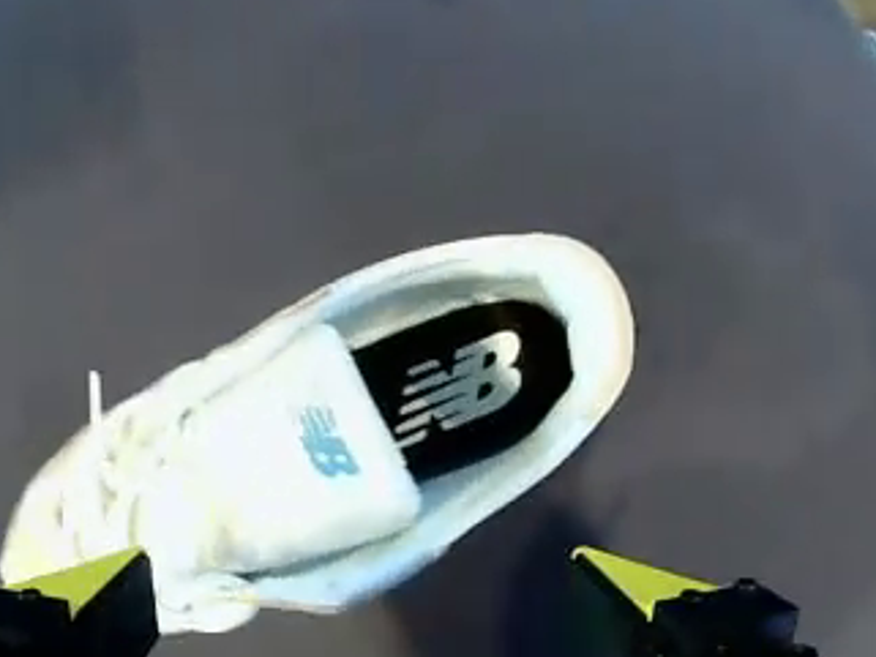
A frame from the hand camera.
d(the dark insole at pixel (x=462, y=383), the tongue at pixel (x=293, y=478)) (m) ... 0.084
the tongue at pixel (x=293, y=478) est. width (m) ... 0.054
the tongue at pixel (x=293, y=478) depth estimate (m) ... 0.160
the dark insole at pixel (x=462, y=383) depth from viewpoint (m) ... 0.217
